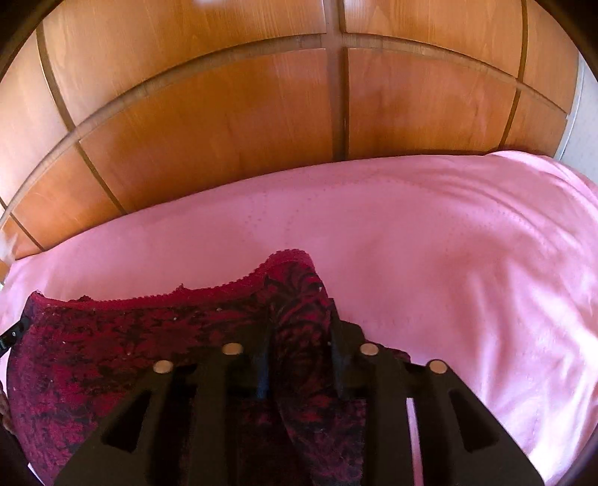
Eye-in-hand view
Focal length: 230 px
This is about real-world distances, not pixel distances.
**Question:** Kindly provide the distance between the spot at pixel 368,374 and the spot at pixel 478,164. A rough figure will do.
**Answer:** 36 cm

**Question:** How far does the camera sit from the spot at pixel 368,374? A rough figure will do.
**Answer:** 7 cm

**Question:** Tell me the distance between the spot at pixel 385,366 and the spot at pixel 142,229. A rough figure will do.
**Answer:** 31 cm

**Question:** How much further from the lens than the spot at pixel 364,313 is the spot at pixel 478,164? A rough figure will do.
**Answer:** 8 cm

**Question:** Can you tell me whether the spot at pixel 385,366 or the spot at pixel 142,229 is closer to the camera?
**Answer:** the spot at pixel 385,366

**Question:** Looking at this photo, what's the depth of the spot at pixel 338,194? A rough figure will do.
**Answer:** 24 cm

**Question:** Give me the range from the camera to the spot at pixel 388,190. A rough figure will do.
**Answer:** 24 cm

**Question:** Let me check the distance from the spot at pixel 388,190 to the spot at pixel 364,313. A rough figure will do.
**Answer:** 14 cm

